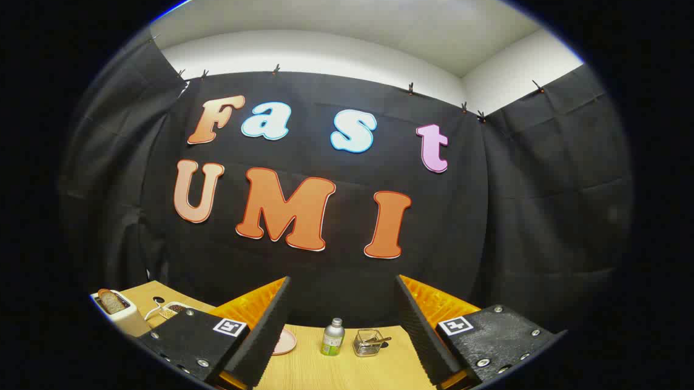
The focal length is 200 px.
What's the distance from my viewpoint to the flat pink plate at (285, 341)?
The camera is 463 millimeters from the flat pink plate at (285, 341).
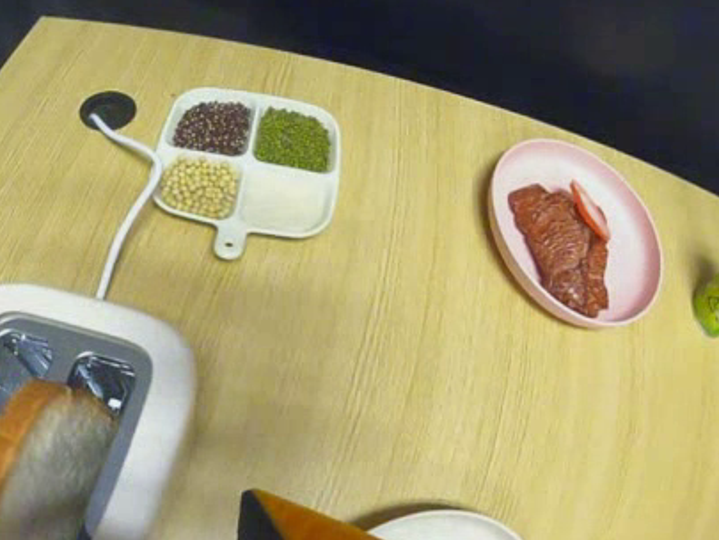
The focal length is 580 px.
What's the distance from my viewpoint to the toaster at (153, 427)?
The camera is 227 millimeters from the toaster at (153, 427).
